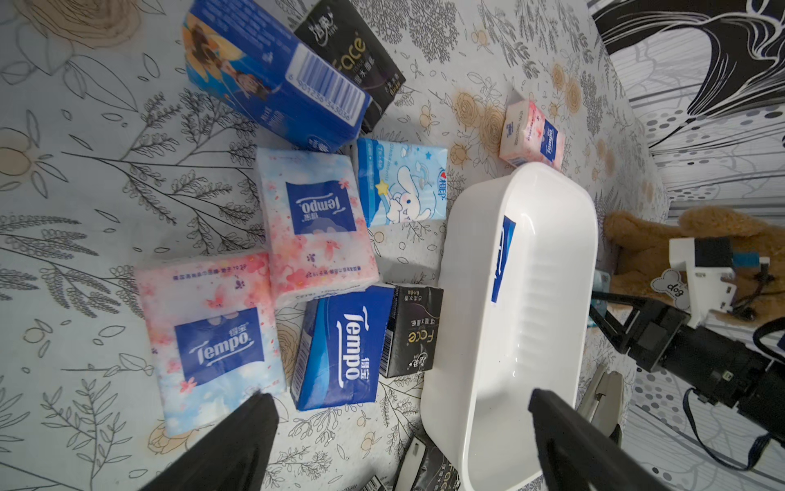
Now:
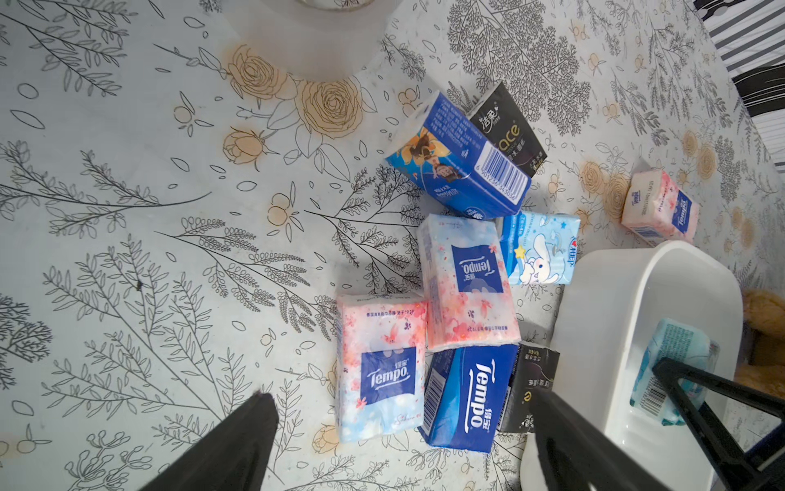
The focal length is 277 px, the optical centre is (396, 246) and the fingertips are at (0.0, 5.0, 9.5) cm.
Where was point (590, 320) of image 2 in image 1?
[466, 252]
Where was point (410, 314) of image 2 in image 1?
[241, 270]
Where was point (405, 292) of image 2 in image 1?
[251, 248]
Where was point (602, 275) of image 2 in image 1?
[472, 205]
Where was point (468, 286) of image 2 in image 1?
[307, 227]
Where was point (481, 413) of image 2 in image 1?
[356, 364]
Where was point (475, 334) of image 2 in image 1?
[317, 280]
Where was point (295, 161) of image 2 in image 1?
[27, 80]
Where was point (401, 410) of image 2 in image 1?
[249, 381]
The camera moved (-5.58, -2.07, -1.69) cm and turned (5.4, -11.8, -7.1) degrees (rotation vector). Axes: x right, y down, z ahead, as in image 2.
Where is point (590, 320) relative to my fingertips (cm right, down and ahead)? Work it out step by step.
Same point in image 1: (466, 252)
Lens distortion: small
With the camera's turn undone = (466, 252) rotated by (-5.4, 11.8, 7.1) degrees = (529, 293)
Disparity in x = 529 - 590 = -61 px
Pixels from centre = 529 - 396 = 133 px
Depth = (focal length * move right - pixels from centre * move ahead) / disparity = (277 * (-5.58) - 133 * (-1.69)) / (-61) = (-1545.66 - (-224.77)) / (-61) = -1320.89 / (-61) = 21.7 cm
Right of the camera ~ 15.3 cm
Down from the camera ~ 5.4 cm
From the fingertips = (right, down, depth) - fingertips = (15.3, 5.4, 21.7) - (0.0, 5.0, 9.5) = (15.3, 0.4, 12.2) cm
Would the fingertips close on that exact spot? no
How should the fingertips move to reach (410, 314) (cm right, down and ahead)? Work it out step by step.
Same point in image 1: (241, 270)
Lens distortion: small
With the camera's turn undone = (241, 270) rotated by (-5.4, 11.8, 7.1) degrees = (305, 279)
Disparity in x = 305 - 410 = -105 px
Pixels from centre = 305 - 396 = -91 px
Depth = (focal length * move right - pixels from centre * move ahead) / disparity = (277 * (-5.58) - (-91) * (-1.69)) / (-105) = (-1545.66 - 153.79) / (-105) = -1699.45 / (-105) = 16.2 cm
Right of the camera ~ 0.8 cm
Down from the camera ~ 3.7 cm
From the fingertips = (right, down, depth) - fingertips = (0.8, 3.7, 16.2) - (0.0, 5.0, 9.5) = (0.8, -1.3, 6.7) cm
Would the fingertips close on that exact spot? no
